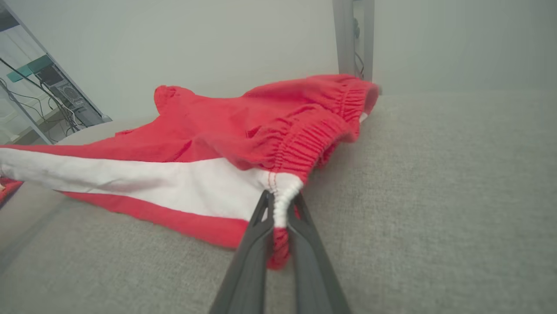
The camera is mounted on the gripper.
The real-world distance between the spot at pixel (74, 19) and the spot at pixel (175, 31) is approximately 14 in.
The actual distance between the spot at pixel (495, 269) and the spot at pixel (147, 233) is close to 8 in.
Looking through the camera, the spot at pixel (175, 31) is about 20 in away.
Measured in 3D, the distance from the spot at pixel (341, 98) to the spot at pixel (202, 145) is 4 in.
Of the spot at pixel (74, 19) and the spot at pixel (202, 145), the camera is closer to the spot at pixel (202, 145).
